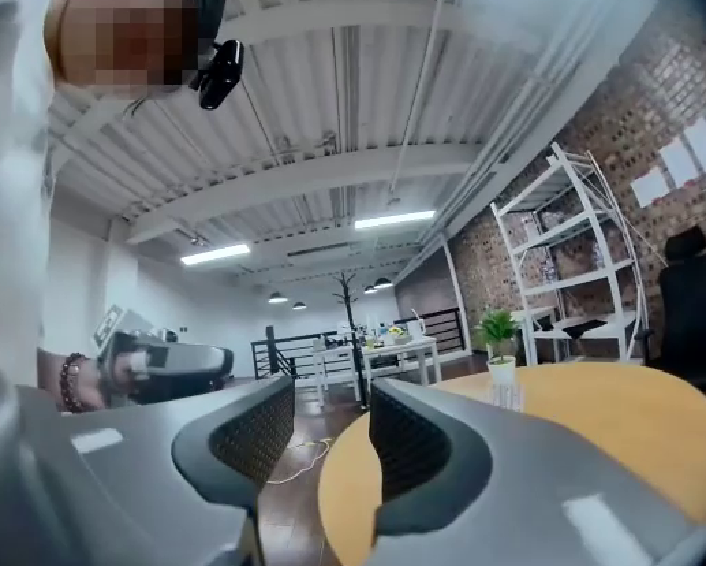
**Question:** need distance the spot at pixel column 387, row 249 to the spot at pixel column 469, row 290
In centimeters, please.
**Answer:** ~224.7cm

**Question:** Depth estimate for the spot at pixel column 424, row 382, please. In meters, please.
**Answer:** I'd estimate 2.695m.

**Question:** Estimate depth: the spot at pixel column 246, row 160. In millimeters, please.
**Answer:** Depth: 2126mm.

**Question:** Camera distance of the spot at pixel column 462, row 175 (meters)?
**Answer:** It's about 3.128m away.

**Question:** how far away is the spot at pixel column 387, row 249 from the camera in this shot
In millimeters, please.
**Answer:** Looks like 5353mm.

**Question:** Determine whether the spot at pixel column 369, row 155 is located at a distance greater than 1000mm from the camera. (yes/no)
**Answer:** yes

